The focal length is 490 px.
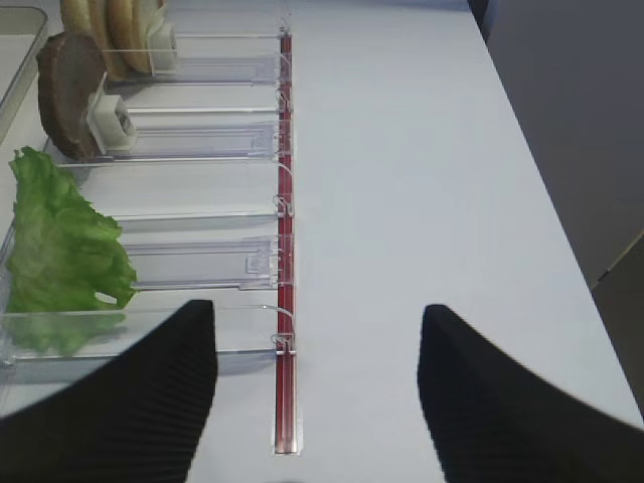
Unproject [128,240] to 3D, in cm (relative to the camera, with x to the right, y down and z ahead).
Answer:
(-13.8, 1.0, 34.7)

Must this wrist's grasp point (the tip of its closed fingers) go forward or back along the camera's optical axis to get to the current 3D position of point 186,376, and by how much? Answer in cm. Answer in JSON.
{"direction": "back", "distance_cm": 2.5}

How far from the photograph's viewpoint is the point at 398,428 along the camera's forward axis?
10.89 inches

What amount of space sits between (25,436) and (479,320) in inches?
11.53

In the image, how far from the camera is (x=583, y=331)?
1.035ft

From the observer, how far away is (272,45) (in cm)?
49.2

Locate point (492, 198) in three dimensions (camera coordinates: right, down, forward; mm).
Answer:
(129, -21, 380)

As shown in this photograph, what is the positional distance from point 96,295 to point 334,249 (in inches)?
6.08

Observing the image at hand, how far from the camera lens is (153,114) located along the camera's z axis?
16.79 inches

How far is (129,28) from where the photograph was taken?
0.410 meters

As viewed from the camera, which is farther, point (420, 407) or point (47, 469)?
point (420, 407)

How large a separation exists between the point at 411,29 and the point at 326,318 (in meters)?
0.345

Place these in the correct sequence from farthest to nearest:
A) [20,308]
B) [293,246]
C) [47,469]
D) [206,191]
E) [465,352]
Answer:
1. [206,191]
2. [293,246]
3. [20,308]
4. [465,352]
5. [47,469]

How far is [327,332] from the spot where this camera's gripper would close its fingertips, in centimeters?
19.2

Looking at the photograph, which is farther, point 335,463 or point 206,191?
point 206,191

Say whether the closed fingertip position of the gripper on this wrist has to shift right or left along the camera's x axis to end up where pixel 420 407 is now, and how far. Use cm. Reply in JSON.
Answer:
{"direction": "right", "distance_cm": 5.5}

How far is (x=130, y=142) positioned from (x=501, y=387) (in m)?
0.374

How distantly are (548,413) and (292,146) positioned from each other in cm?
35.4

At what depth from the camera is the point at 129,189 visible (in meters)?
0.375

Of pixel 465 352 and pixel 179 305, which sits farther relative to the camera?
pixel 179 305

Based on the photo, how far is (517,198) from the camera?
1.249ft

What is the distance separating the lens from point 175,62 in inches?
18.32

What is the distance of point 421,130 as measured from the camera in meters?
0.424

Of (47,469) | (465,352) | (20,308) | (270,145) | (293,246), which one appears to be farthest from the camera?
(270,145)

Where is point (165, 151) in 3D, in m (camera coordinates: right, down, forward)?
(-0.129, -0.061, 0.400)

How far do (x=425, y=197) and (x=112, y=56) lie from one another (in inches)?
11.02

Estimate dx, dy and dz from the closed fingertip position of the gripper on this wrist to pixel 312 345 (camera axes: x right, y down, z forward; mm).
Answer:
(-7, 49, 182)
